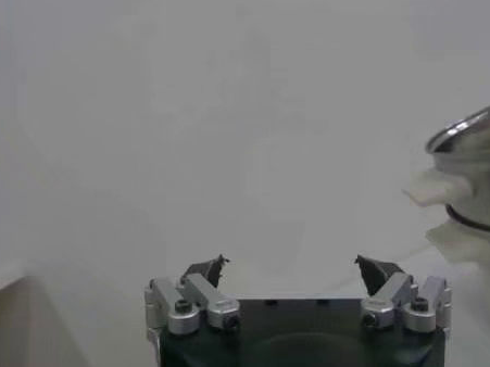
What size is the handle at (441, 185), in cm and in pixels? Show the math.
Real size: about 6.0 cm
Endpoints: (403, 191), (470, 182)
Size in pixels = sqrt((470 - 403)^2 + (191 - 182)^2) = 68 px
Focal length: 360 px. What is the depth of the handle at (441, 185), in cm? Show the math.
Depth = focal length * real size / size in pixels = 360 * 6.0 / 68 = 31.8 cm
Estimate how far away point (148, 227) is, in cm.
63.3
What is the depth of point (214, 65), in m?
0.587
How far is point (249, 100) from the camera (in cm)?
59.8
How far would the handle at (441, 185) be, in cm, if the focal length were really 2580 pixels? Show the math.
Depth = focal length * real size / size in pixels = 2580 * 6.0 / 68 = 227.6 cm
